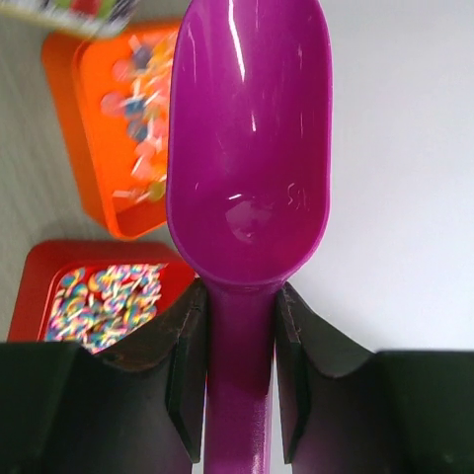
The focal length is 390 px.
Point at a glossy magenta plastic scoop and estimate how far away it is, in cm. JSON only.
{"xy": [252, 104], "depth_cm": 13.1}
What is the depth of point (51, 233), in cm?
38.2
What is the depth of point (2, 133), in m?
0.314
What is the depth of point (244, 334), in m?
0.126
